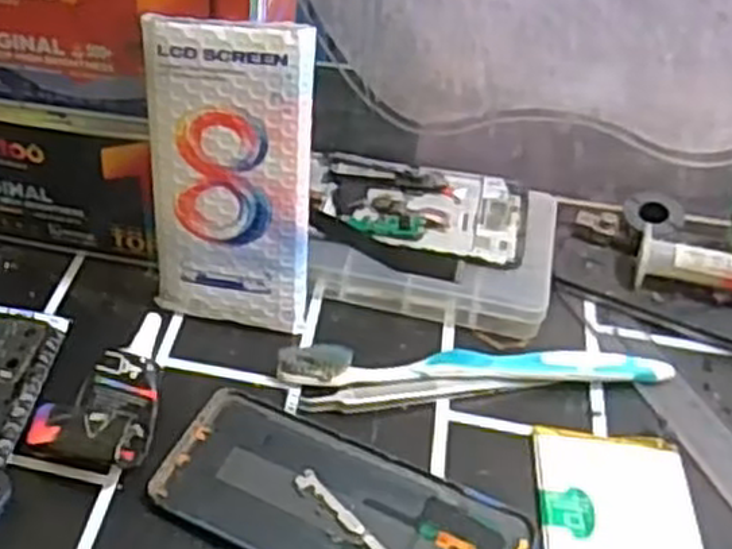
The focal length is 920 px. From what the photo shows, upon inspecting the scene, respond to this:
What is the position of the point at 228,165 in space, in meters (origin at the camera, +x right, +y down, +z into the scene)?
(-0.068, -0.053, 0.441)

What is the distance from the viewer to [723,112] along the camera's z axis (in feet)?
1.727

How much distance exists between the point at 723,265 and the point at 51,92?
0.357m

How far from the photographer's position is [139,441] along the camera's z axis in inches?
16.84

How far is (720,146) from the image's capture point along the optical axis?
0.539m

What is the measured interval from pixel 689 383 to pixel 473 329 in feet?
0.333

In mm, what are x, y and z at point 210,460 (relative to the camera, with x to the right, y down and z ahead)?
(-74, 85, 429)

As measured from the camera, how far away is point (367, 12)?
0.517 m

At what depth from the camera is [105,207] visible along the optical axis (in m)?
0.496

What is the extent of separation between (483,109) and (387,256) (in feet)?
0.340

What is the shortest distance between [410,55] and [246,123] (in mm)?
139

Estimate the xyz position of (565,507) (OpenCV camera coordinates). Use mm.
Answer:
(79, 97, 433)

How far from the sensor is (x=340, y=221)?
51.9cm

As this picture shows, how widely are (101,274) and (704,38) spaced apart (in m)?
0.341

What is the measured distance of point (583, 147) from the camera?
2.185 ft

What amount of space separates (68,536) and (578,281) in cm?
30.1

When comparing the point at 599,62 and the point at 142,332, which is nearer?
the point at 142,332

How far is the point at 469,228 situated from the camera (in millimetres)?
525

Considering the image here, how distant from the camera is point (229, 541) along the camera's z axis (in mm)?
402
